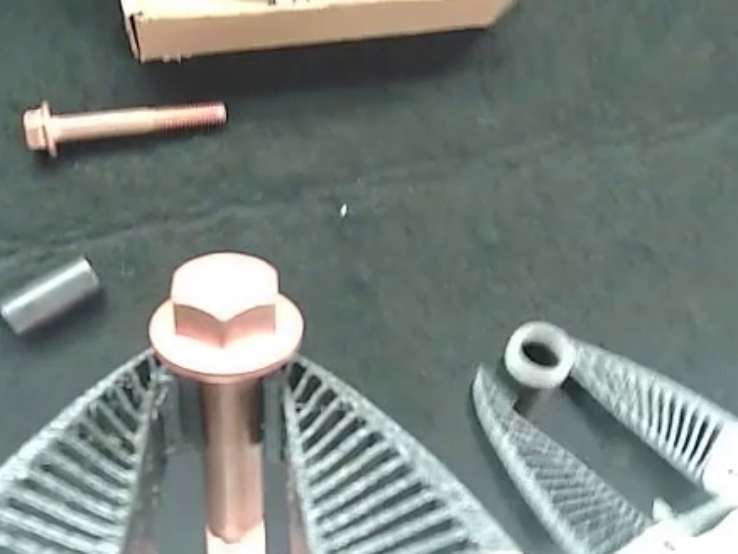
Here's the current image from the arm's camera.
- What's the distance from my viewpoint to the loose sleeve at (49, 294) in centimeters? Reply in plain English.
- The scene depth at the loose sleeve at (49, 294) is 26.4 cm.
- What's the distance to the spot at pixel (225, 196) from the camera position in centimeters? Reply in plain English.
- The spot at pixel (225, 196) sits 29.7 cm from the camera.
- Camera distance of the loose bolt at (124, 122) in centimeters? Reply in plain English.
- The photo places the loose bolt at (124, 122) at a depth of 28.3 cm.
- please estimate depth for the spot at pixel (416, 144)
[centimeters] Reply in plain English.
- The camera sees the spot at pixel (416, 144) at a depth of 32.0 cm.
